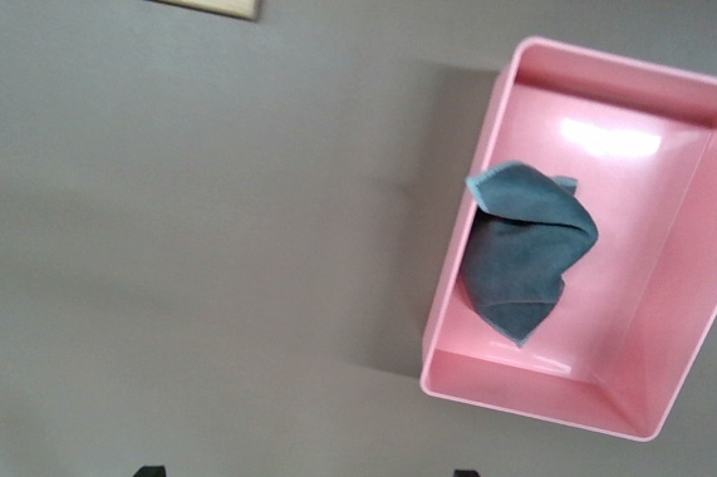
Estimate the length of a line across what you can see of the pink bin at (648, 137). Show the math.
Actual span: about 32.5 cm
Edge pixels: (555, 420), (637, 61)
Apparent span = sqrt((637 - 555)^2 + (420 - 61)^2) = 368 px
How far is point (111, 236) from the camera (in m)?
0.547
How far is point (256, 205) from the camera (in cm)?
52.7
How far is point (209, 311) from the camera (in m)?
0.567
